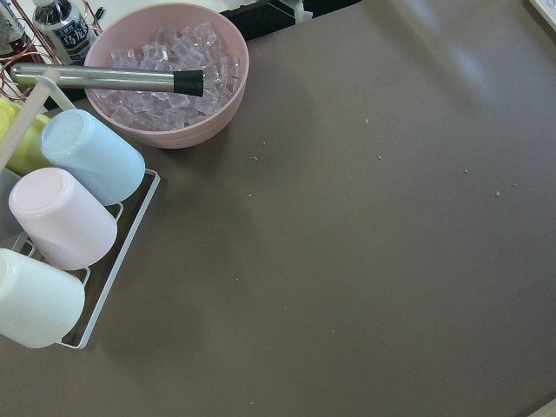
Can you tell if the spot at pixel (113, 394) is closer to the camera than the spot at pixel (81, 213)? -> nope
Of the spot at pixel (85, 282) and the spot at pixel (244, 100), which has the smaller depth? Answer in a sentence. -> Checking the spot at pixel (85, 282) against the spot at pixel (244, 100), the one with less depth is the spot at pixel (85, 282).
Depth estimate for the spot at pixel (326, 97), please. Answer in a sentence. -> The spot at pixel (326, 97) has a depth from the camera of 56.5 centimeters.
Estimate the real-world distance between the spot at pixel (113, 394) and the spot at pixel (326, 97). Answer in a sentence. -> The real-world distance between the spot at pixel (113, 394) and the spot at pixel (326, 97) is approximately 45.2 centimeters.
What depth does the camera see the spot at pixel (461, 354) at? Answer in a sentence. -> Along the camera's viewing axis, the spot at pixel (461, 354) is 44.5 centimeters out.
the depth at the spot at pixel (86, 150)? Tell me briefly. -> The depth of the spot at pixel (86, 150) is 38.4 centimeters.
